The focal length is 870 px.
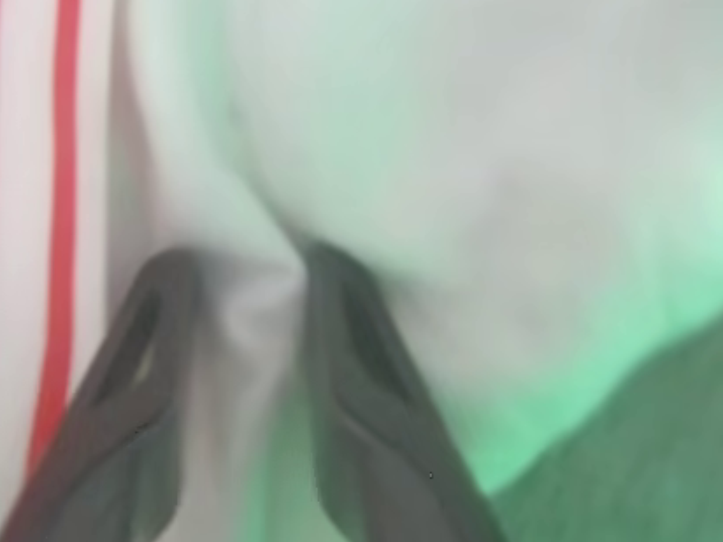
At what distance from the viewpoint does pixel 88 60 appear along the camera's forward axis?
93mm

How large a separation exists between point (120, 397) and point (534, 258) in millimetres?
43

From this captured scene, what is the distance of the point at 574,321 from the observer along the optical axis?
0.302ft

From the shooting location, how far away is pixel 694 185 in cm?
8.6

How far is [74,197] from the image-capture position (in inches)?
3.79

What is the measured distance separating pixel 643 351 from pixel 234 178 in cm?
4.5

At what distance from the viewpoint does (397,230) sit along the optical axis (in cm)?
9.4

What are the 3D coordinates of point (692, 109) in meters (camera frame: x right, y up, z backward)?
(0.031, 0.015, -0.084)

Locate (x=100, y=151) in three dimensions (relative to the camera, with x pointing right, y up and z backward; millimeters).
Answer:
(-30, 13, -96)

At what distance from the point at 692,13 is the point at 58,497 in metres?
0.069

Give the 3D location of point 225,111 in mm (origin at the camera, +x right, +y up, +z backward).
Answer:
(-15, 18, -93)

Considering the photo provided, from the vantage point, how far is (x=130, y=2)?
0.298 feet

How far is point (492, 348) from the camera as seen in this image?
9.4cm

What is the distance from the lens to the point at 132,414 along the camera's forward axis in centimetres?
7.5

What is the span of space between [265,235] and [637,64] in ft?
0.137

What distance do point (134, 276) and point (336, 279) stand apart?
0.025 meters

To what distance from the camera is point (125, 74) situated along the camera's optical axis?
9.3 centimetres
